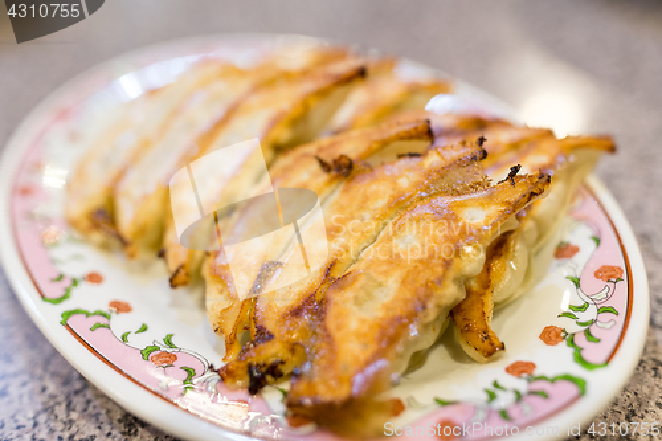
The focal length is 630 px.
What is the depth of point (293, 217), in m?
0.166
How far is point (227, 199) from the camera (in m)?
0.181
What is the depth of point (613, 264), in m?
0.162
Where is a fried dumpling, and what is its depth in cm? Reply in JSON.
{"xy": [347, 244], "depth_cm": 15.2}
